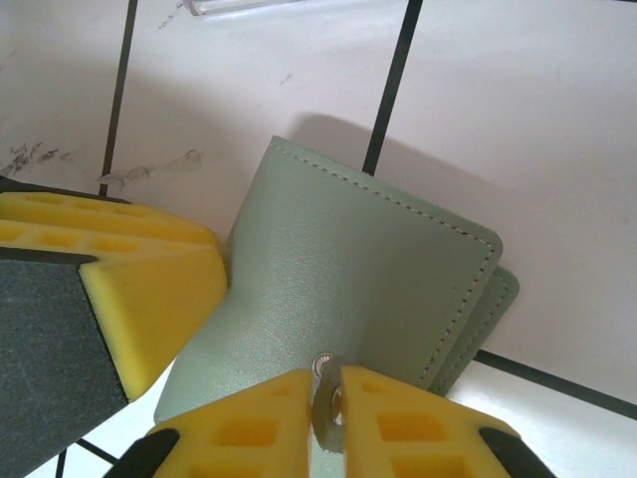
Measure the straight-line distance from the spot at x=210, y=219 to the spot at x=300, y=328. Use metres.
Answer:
roughly 0.054 m
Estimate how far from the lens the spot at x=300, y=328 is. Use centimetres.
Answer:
roughly 11.0 cm
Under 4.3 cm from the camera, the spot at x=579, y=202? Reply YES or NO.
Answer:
NO
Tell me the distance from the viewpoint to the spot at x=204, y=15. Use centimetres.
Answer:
roughly 13.2 cm
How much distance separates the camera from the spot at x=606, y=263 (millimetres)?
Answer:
roughly 102 mm
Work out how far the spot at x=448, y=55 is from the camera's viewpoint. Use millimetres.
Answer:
roughly 109 mm
